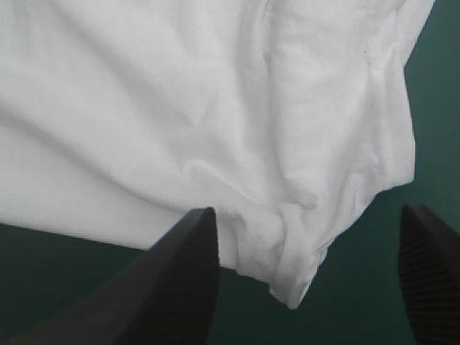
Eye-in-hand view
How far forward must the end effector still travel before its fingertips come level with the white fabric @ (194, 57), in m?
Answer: Still 0.170m.
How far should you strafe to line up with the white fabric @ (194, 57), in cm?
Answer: Roughly 6.3cm to the left for the white fabric @ (194, 57).
